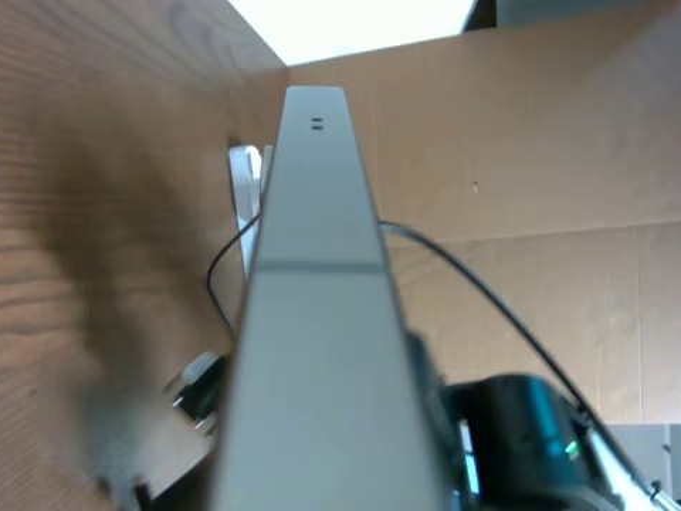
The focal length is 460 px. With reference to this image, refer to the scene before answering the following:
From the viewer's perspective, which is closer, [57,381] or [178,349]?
[57,381]

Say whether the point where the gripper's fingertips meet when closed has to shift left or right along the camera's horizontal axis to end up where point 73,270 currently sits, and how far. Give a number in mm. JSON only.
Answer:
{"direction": "left", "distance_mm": 163}

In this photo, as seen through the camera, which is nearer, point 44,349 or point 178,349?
point 44,349

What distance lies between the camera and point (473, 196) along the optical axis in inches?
38.39

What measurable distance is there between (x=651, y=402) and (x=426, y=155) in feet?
2.26

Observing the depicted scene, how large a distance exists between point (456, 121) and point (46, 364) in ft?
2.90

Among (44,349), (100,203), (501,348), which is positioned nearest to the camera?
(44,349)

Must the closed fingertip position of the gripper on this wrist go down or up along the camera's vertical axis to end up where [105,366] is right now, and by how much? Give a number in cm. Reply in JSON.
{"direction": "down", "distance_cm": 4.2}

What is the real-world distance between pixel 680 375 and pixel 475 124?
2.144 ft

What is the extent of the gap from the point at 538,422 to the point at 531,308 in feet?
2.59

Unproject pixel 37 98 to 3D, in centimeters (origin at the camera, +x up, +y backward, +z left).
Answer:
(9.3, -26.2, 18.0)

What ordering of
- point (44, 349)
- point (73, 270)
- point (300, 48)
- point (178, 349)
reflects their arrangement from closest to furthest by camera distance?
point (44, 349) → point (73, 270) → point (178, 349) → point (300, 48)

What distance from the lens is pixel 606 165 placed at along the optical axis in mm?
929

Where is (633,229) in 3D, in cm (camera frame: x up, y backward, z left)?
(5.2, -93.7, -57.5)

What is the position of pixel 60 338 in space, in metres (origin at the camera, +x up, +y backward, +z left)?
(-0.050, -0.265, 0.168)

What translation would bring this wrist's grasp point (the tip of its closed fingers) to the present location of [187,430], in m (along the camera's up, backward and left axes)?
(-0.125, -0.314, 0.132)

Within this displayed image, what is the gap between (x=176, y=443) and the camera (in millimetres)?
385

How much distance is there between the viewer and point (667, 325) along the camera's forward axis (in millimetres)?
953

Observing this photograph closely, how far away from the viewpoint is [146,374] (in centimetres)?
35.3

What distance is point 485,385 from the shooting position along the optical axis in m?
0.28

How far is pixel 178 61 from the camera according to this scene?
0.46 m

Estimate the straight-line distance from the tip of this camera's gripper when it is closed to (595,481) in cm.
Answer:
24.1

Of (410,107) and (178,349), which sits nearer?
(178,349)

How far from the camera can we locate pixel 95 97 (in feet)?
1.04

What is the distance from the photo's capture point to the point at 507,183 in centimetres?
96.2

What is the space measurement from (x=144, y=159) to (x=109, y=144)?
0.05 metres

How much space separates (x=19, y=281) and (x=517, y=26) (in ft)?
3.22
